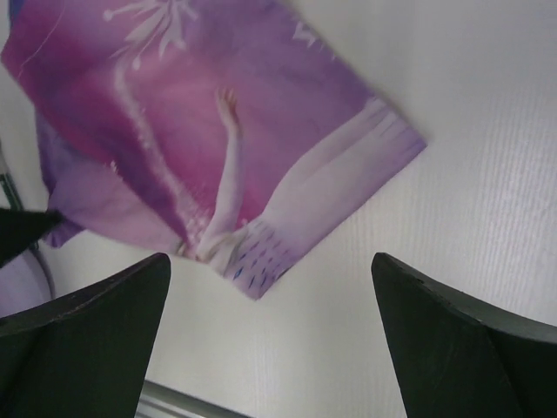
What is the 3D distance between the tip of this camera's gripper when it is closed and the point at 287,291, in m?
0.201

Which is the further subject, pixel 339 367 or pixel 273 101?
pixel 339 367

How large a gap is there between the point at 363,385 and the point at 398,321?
26.1 centimetres

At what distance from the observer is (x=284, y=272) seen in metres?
0.335

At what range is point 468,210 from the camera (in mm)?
255

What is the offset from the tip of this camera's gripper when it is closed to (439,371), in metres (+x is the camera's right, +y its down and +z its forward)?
(0.047, 0.023, -0.058)

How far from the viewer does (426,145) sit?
0.254m

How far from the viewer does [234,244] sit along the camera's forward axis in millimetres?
347

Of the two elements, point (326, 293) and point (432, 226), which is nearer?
point (432, 226)

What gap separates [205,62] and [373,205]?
0.192 m

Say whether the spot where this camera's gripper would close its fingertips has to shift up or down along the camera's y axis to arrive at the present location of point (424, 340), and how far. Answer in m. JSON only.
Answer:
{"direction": "down", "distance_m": 0.018}

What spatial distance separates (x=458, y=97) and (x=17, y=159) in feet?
1.703

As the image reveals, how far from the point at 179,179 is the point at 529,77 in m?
0.298

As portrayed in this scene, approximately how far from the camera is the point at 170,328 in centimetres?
42.8

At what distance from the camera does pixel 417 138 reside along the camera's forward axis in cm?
25.5

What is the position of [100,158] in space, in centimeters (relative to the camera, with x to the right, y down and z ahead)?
(-19.6, -5.9, 37.3)

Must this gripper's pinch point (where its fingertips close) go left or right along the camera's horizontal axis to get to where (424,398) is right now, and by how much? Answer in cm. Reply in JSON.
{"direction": "right", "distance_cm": 4.7}

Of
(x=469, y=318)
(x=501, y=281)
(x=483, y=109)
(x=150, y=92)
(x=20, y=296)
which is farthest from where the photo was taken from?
(x=20, y=296)

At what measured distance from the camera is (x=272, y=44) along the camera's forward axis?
274 mm

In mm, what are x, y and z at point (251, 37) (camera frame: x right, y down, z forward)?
(-22, -143, 278)

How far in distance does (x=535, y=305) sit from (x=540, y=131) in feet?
0.425

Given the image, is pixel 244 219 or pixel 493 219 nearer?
pixel 493 219

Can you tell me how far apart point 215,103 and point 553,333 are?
291mm

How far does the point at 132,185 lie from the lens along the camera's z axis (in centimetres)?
37.0

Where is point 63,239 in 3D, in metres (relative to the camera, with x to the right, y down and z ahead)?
(-0.260, 0.033, 0.407)

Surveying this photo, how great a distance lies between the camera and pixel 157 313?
0.444 ft

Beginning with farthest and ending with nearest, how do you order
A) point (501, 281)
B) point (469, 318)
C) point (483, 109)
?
1. point (501, 281)
2. point (483, 109)
3. point (469, 318)
